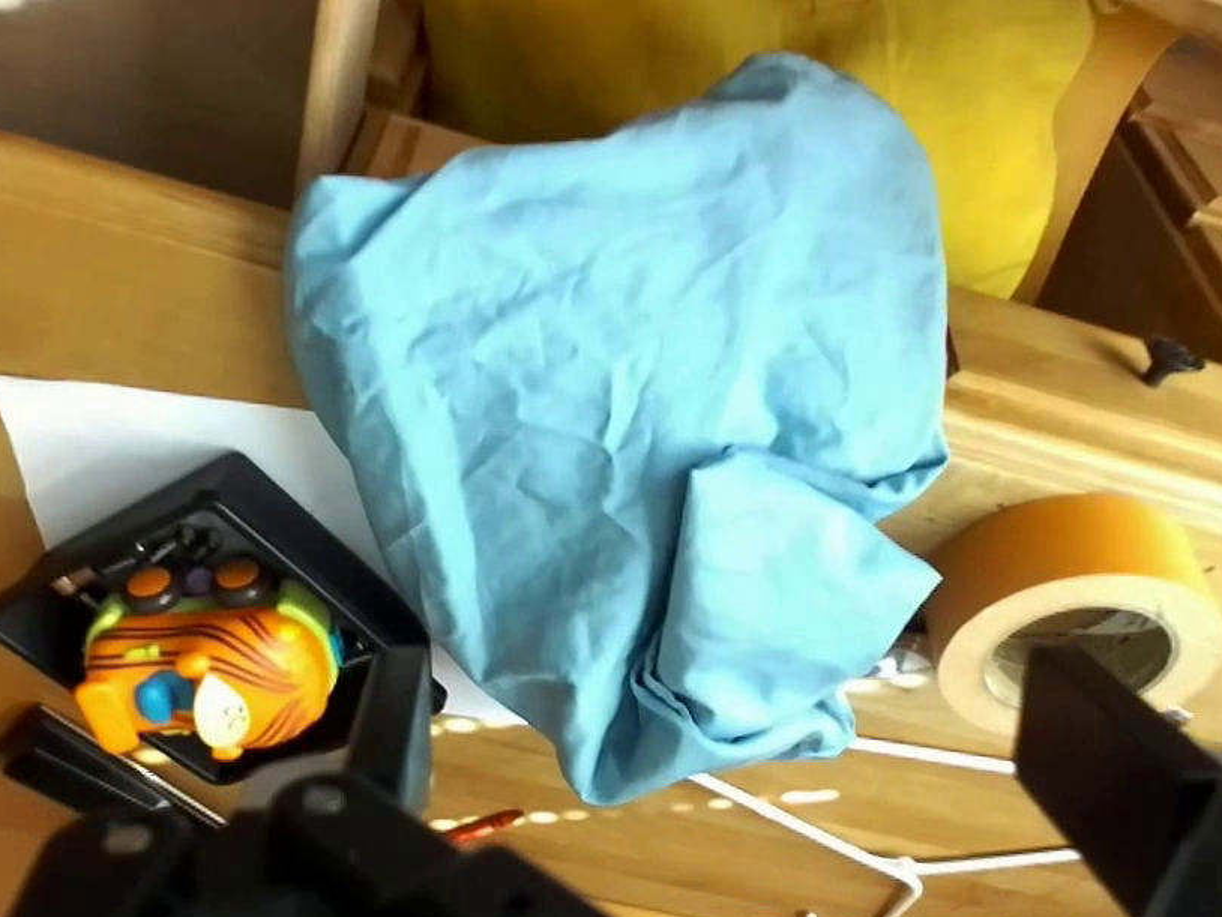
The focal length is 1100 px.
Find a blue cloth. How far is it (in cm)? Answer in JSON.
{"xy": [631, 377], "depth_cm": 41.0}
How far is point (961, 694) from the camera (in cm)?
51.3
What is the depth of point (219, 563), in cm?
52.7
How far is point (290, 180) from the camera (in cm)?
62.5
